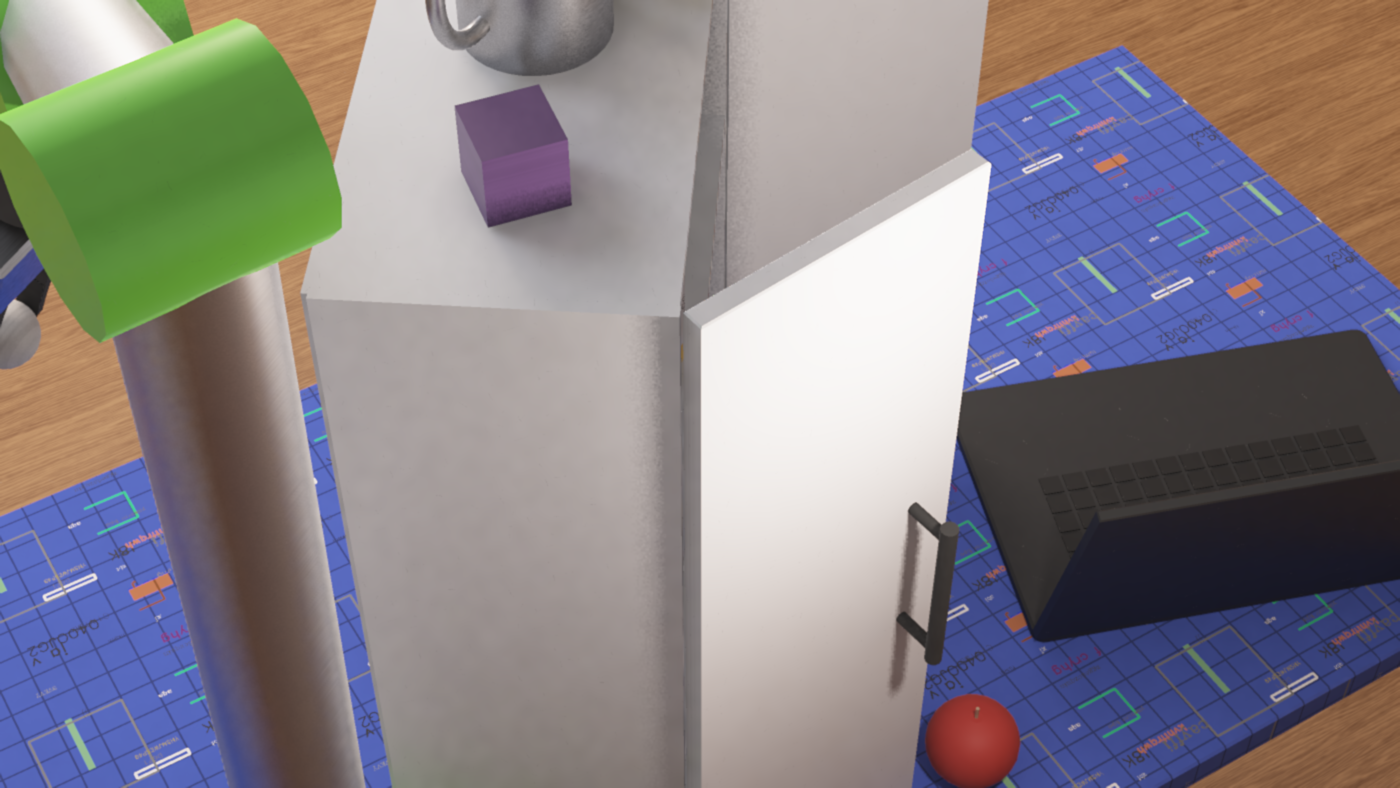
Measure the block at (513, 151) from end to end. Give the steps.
True size ~ 6.0 cm
Endpoints: (499, 94), (529, 216)
Size in pixels = sqrt((529 - 499)**2 + (216 - 94)**2) = 126 px
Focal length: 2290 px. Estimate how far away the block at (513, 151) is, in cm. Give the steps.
Depth = focal length * true size / size in pixels = 2290 * 6.0 / 126 = 109.0 cm
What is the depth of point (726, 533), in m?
1.189
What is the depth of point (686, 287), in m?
1.355
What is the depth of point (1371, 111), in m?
3.184
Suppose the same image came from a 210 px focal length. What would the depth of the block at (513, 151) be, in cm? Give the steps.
Depth = focal length * true size / size in pixels = 210 * 6.0 / 126 = 10.0 cm
